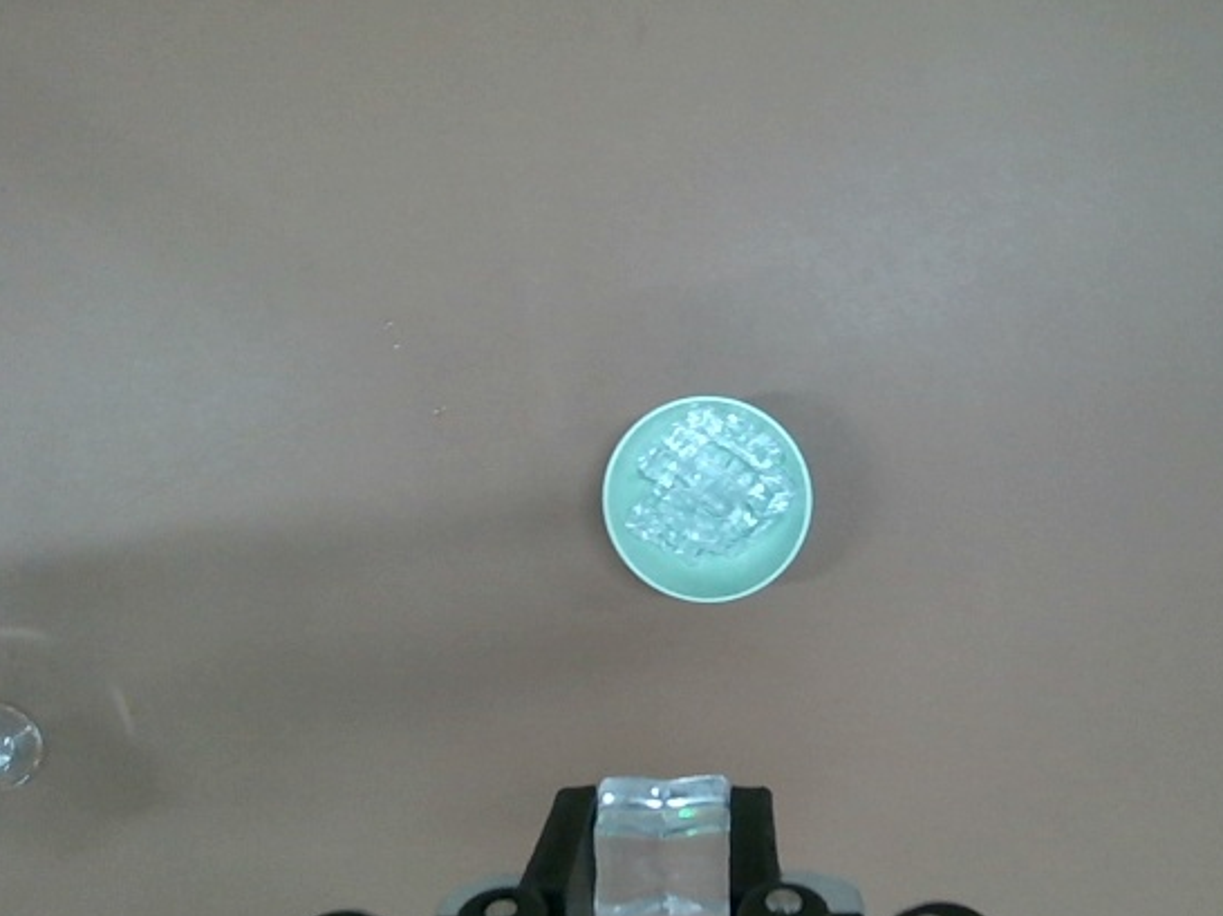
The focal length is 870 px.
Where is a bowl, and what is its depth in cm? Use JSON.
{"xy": [708, 500], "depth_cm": 58.1}
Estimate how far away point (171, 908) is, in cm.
68.8
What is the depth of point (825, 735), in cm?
63.3
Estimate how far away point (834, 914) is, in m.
0.121
